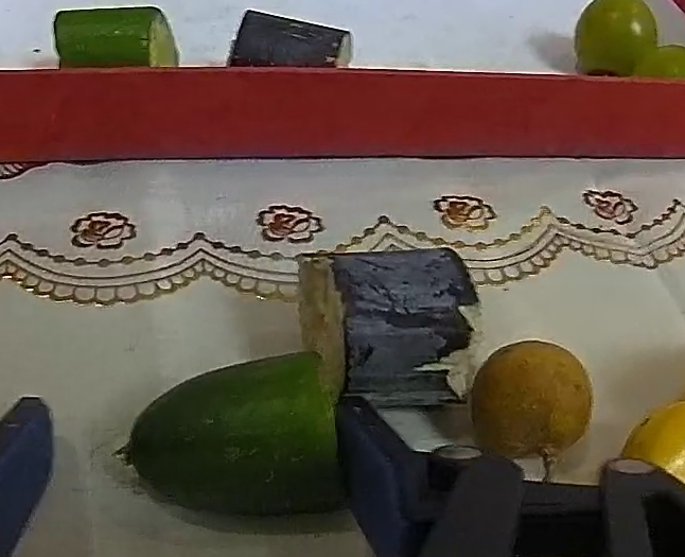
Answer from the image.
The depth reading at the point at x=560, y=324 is 20.7 cm.
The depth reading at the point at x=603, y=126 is 25.2 cm.
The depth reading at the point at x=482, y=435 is 17.0 cm.
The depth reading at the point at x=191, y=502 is 14.8 cm.
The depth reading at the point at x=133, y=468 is 15.9 cm.
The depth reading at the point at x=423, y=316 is 16.1 cm.
